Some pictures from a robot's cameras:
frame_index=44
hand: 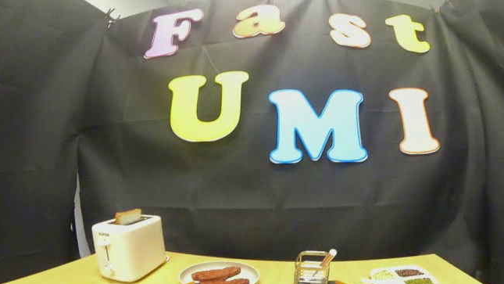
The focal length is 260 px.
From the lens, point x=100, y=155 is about 39.7 in away.
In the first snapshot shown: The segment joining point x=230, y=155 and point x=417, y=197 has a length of 25.4 in.
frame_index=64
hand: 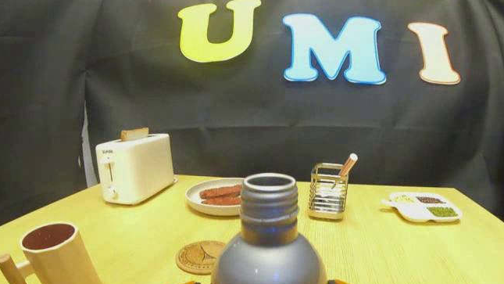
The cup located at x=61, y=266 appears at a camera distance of 6.9 in.
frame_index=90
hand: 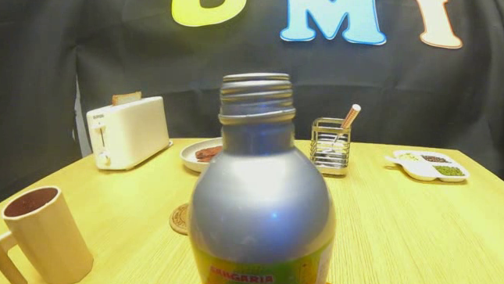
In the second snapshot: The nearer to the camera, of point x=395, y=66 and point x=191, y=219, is point x=191, y=219.
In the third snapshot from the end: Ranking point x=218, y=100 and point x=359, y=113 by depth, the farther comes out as point x=218, y=100.
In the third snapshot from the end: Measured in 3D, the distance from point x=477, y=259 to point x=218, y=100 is 44.6 in.
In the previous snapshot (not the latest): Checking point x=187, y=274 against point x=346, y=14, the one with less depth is point x=187, y=274.
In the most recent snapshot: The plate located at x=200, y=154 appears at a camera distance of 21.6 in.
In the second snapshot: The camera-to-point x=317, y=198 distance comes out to 17.8 in.
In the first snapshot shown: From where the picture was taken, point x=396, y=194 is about 27.5 in away.
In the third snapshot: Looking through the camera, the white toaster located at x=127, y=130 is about 20.8 in away.
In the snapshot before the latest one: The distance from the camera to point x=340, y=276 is 10.2 in.
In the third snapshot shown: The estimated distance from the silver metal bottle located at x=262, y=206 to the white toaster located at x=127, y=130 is 21.0 in.
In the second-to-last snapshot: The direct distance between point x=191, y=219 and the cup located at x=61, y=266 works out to 11.5 in.
